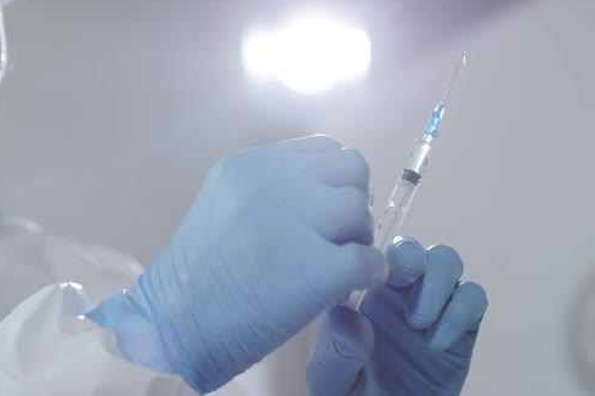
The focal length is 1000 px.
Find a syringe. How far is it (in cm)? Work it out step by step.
Pixel: (406, 185)
Edges: (352, 309), (464, 51)
Size in the image = √((464 - 352)² + (309 - 51)²) = 281 px
Actual size ≈ 12.5 cm
Depth = focal length · actual size / size in the image = 1000 · 12.5 / 281 = 44.5 cm
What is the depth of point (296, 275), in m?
0.412
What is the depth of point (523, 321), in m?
0.542
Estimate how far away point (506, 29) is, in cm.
57.2
